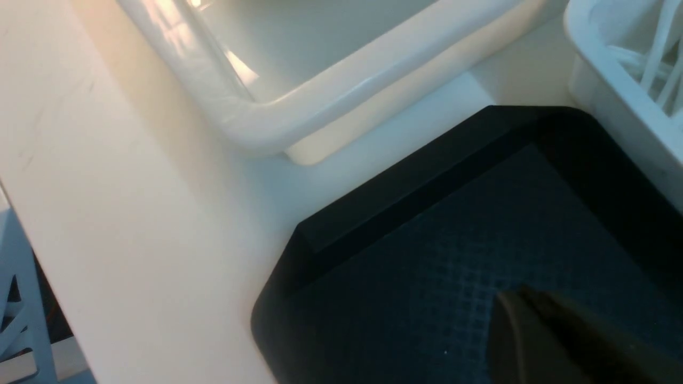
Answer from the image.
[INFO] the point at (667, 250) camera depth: 35.0 cm.
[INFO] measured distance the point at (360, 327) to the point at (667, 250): 22.8 cm.
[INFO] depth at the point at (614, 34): 36.1 cm.
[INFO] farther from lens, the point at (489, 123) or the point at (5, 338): The point at (5, 338).
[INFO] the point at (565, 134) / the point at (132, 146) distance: 34.5 cm.
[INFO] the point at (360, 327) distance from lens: 34.4 cm.
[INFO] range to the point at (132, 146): 40.1 cm.
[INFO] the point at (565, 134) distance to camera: 37.0 cm.
